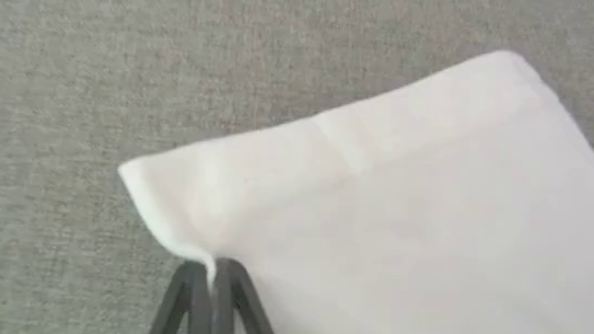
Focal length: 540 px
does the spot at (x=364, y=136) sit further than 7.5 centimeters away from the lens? Yes.
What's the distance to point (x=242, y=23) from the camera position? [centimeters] Roughly 18.1 centimeters.
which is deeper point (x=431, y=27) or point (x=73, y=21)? Point (x=431, y=27).
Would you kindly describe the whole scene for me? A piece of white fabric lies across a grey, woven-looking surface. Its edge near the bottom of the photo is between the dark fingers of a gripper. No other separate objects are plainly visible.
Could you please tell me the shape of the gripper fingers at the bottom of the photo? Narrow, dark and elongated
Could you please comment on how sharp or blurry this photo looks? The photo looks rather soft and slightly blurry, with little fine detail.
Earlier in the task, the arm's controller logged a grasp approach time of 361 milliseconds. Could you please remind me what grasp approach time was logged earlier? The logged grasp approach time was 361 milliseconds.
